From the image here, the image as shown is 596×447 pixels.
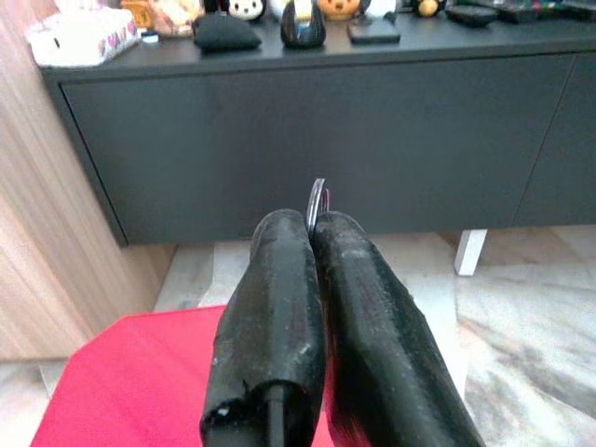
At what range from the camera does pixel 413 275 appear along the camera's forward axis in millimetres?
950

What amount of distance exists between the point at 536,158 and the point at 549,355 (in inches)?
15.95

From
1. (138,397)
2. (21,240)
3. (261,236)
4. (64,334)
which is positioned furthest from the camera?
(64,334)

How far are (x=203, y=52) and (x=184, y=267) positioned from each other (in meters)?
0.607

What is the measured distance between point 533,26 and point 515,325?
0.596m

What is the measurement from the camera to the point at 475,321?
82.7 centimetres

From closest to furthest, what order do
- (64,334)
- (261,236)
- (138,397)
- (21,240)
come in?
(261,236)
(138,397)
(21,240)
(64,334)

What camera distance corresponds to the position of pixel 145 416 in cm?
25.1

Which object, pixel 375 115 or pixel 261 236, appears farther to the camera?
pixel 375 115

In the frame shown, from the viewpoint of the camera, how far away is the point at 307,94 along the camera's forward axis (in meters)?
0.588

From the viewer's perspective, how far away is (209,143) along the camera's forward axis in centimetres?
63.4

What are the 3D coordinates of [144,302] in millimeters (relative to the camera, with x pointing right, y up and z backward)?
(-342, -188, -858)

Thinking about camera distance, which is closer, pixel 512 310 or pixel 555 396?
pixel 555 396

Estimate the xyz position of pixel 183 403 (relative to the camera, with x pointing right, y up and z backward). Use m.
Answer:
(-0.075, -0.126, -0.256)

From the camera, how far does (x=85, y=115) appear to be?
59.7 centimetres

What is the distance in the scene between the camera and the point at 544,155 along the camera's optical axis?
2.142ft

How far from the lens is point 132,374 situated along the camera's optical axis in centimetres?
27.7

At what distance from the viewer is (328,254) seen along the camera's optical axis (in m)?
0.073

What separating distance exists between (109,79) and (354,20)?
1.506 ft

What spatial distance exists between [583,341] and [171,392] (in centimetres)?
86.4

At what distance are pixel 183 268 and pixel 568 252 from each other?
102.1 cm

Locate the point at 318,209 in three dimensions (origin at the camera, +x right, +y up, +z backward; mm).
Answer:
(7, 3, -99)

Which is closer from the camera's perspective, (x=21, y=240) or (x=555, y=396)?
(x=21, y=240)
